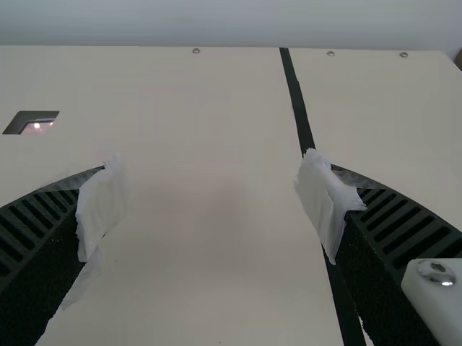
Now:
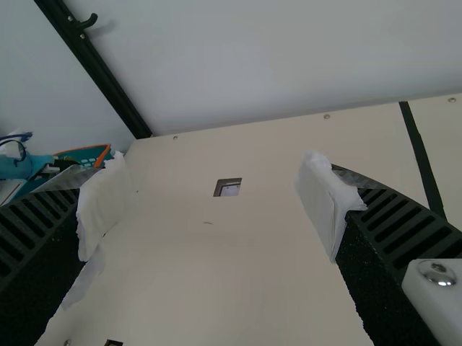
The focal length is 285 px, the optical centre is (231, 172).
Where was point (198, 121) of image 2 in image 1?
[14, 34]
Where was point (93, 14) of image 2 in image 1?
out of view
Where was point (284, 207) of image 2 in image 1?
[115, 154]
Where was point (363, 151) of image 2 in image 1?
[234, 93]
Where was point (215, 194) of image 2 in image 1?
[9, 131]
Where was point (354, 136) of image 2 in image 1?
[225, 75]
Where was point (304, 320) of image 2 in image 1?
[112, 326]
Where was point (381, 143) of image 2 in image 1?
[255, 86]
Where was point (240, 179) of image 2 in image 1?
[55, 114]
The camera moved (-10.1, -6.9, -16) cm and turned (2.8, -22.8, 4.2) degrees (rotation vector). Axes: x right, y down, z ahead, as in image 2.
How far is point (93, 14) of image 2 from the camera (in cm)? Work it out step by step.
Same point in image 1: out of view, so can't triangulate
Depth by eye: about 67.7 cm
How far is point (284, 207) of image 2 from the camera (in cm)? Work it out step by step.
Same point in image 1: (115, 154)
Lens distortion: small
With the camera's turn undone = (115, 154) rotated by (-2.8, 22.8, -4.2) degrees = (234, 173)
Shift in x = 234 - 284 = -50 px
Pixels from centre = 234 - 231 = 3 px
Depth = (focal length * move right - pixels from centre * move ahead) / shift = (285 * (-10.1) - 3 * (-16)) / (-50) = (-2878.5 - (-48)) / (-50) = -2830.5 / (-50) = 56.6 cm
